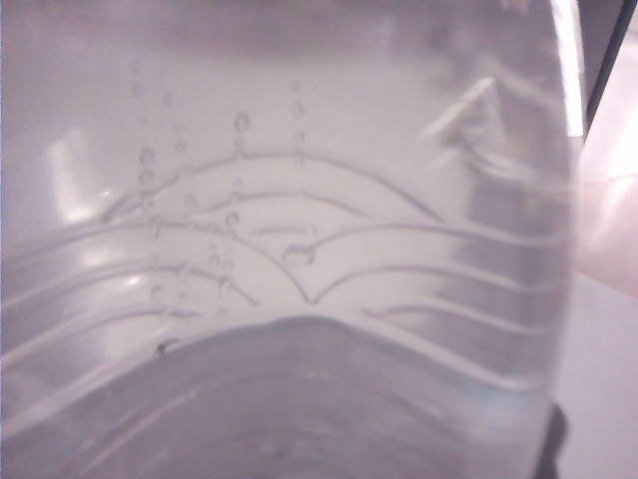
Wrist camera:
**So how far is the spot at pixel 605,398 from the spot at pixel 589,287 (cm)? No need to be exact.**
Straight line: 10 cm.

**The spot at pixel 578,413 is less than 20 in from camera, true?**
yes

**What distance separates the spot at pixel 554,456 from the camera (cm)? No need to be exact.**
About 21 cm from the camera.

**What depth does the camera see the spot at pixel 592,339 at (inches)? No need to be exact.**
11 in from the camera.

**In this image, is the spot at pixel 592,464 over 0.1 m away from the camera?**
yes

